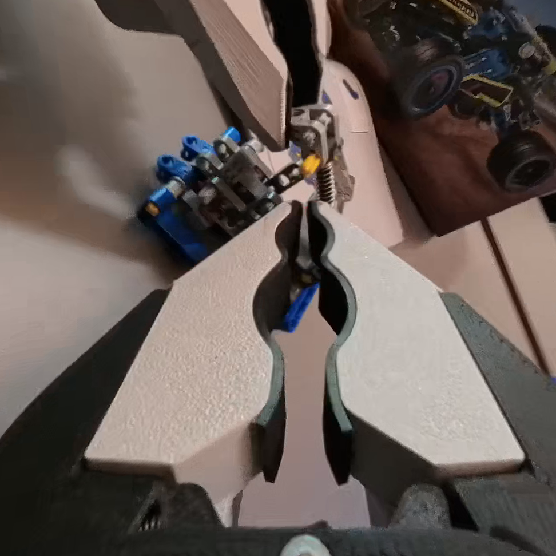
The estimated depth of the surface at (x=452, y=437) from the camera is 0.068 metres.
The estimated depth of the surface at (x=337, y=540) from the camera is 0.054 metres.
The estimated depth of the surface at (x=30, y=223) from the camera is 0.153 metres.
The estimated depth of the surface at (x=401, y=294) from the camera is 0.093 metres.
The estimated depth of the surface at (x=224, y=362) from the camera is 0.081 metres.
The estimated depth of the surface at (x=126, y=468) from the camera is 0.067 metres.
